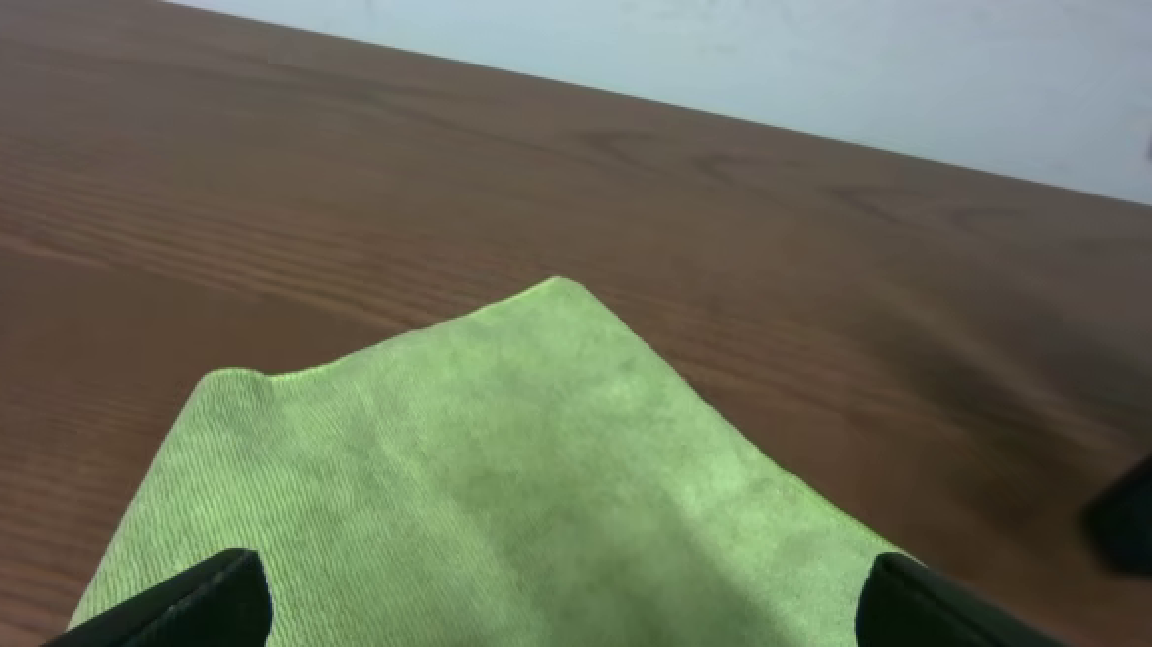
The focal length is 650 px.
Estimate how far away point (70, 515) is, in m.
0.232
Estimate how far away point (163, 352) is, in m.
0.290
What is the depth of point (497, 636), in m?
0.225
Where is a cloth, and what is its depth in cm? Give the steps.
Position in the image: (547, 552)
Endpoints: (136, 496), (819, 496)
Size in the image = 819 − 136 = 683 px
Physical size ≈ 27.4 cm
Depth = focal length × physical size / size in the image = 650 × 27.4 / 683 = 26.1 cm
